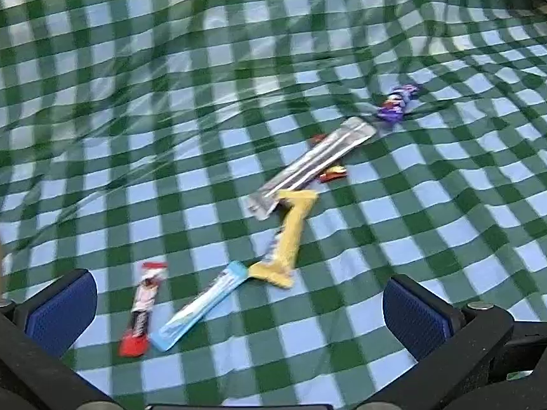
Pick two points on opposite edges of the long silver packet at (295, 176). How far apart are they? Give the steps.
Actual size ≈ 16.7 cm
Opposite edges: (249, 212), (367, 122)
Apparent size = √((367 - 249)² + (212 - 122)²) = 148 px
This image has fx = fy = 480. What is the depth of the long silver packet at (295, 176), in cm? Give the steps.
Depth = focal length · actual size / apparent size = 480 · 16.7 / 148 = 54.2 cm
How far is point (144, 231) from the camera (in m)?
0.488
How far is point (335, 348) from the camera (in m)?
0.347
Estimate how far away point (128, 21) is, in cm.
62.9
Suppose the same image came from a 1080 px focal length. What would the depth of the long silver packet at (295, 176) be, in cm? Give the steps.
Depth = focal length · actual size / apparent size = 1080 · 16.7 / 148 = 121.9 cm
